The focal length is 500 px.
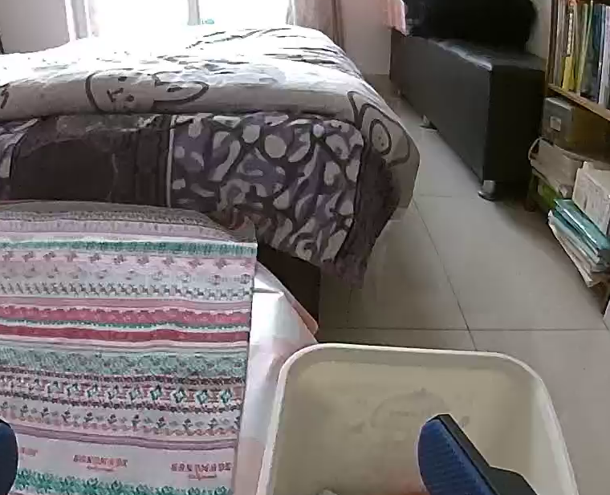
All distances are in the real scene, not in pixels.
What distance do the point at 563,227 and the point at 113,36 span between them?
97.23 inches

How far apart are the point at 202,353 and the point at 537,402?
28.2 centimetres

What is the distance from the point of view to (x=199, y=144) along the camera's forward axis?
68.0cm

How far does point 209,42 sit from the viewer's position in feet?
4.51

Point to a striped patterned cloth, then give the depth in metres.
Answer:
(29,373), 0.358 metres

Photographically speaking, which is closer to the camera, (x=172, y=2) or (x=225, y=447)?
(x=225, y=447)

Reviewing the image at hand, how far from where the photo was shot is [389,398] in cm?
42.2

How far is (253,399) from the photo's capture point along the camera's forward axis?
1.159ft

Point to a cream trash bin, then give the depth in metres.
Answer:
(412, 396), 0.418 metres

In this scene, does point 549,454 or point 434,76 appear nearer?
point 549,454

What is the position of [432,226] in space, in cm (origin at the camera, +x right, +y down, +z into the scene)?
(31.6, -5.4, 120.0)

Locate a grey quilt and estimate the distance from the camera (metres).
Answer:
(99, 107), 0.737 metres

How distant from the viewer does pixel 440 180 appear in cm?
147.7

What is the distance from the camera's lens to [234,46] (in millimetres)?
1191

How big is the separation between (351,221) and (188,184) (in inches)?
9.19

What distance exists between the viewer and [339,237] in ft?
2.25

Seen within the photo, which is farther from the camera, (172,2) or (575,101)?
(172,2)

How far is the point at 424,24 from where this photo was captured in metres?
1.70

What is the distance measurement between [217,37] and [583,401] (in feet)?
4.62

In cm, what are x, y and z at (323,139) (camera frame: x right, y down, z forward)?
(2.9, -15.1, 68.6)
